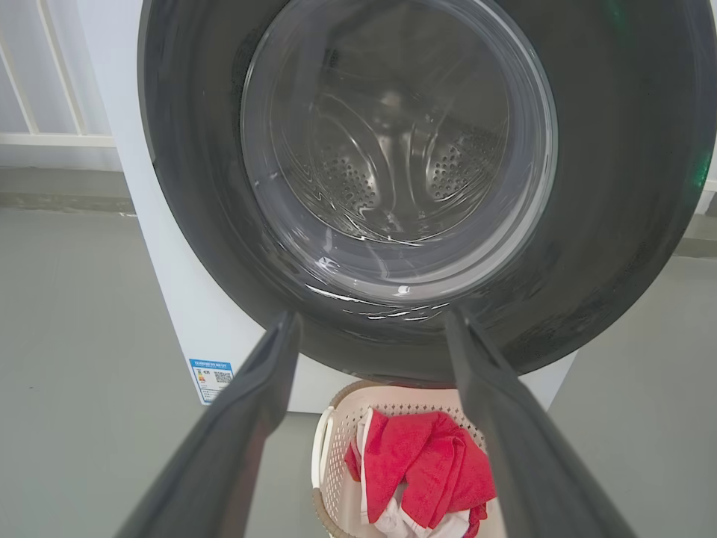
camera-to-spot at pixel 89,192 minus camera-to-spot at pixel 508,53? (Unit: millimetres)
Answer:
around 1041 millimeters
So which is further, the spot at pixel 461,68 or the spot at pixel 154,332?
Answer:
the spot at pixel 154,332
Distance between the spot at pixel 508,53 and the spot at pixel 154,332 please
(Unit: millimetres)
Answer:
around 900 millimeters
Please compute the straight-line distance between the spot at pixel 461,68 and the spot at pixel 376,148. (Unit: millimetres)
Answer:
around 122 millimeters
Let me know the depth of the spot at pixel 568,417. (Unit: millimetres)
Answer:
around 675 millimeters
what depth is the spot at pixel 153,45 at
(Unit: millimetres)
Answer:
around 347 millimeters
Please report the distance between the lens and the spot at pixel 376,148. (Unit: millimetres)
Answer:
around 436 millimeters
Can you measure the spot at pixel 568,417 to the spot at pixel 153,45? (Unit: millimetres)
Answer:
around 850 millimeters
